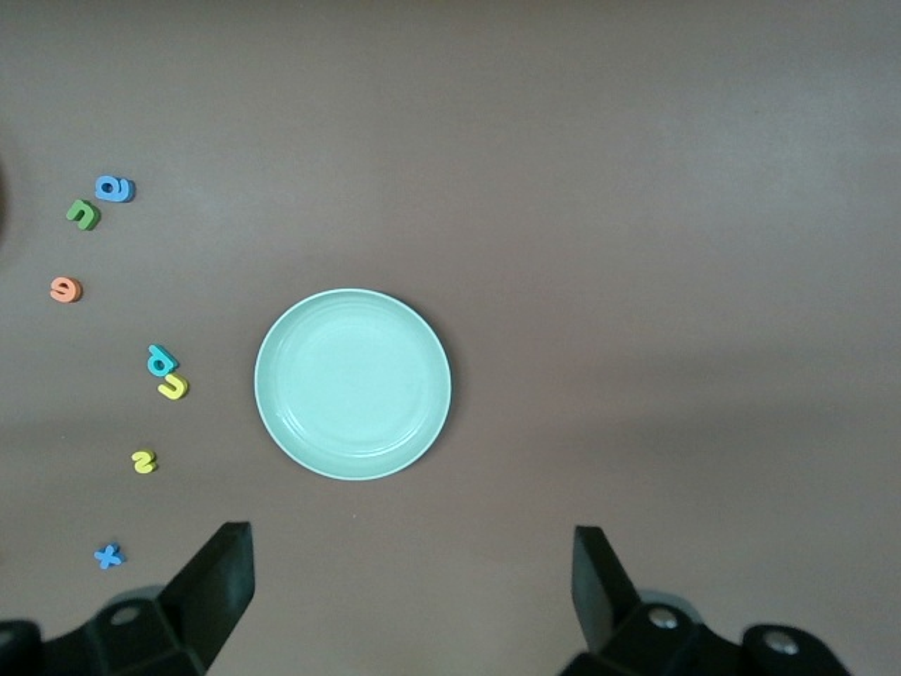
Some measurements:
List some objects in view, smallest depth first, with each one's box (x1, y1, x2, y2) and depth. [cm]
1. blue plastic letter: [96, 175, 134, 203], 53.7 cm
2. turquoise plate: [255, 289, 452, 480], 56.9 cm
3. blue plastic letter: [148, 344, 179, 377], 57.3 cm
4. yellow plastic number: [131, 449, 156, 475], 58.4 cm
5. blue plus sign: [94, 542, 124, 570], 59.8 cm

